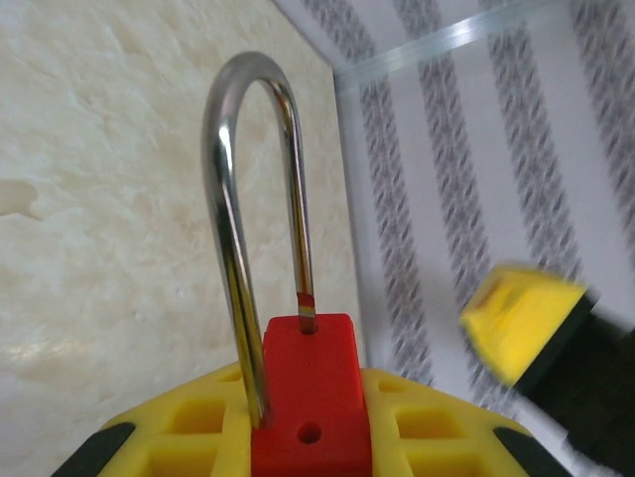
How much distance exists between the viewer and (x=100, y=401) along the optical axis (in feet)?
0.934

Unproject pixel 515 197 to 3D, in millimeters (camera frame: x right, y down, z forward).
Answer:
(366, -80, 694)

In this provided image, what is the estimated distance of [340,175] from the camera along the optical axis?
0.782m

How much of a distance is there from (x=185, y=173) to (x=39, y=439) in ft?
0.837

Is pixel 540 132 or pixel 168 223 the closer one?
pixel 168 223

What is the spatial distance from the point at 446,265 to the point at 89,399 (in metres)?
0.625

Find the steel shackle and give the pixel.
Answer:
(243, 179)

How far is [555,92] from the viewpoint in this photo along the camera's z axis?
680 millimetres

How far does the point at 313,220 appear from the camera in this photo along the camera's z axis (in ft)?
2.095

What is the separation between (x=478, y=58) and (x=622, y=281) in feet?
1.550

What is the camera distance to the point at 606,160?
0.633 meters

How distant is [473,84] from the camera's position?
2.461ft

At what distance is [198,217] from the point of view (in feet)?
1.345

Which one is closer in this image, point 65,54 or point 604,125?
point 65,54

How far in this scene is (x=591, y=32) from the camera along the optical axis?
0.662 m

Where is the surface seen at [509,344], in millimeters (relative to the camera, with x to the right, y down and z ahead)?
(88, 45, 172)

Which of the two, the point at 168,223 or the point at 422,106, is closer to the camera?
the point at 168,223

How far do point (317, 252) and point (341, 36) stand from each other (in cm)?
44.3
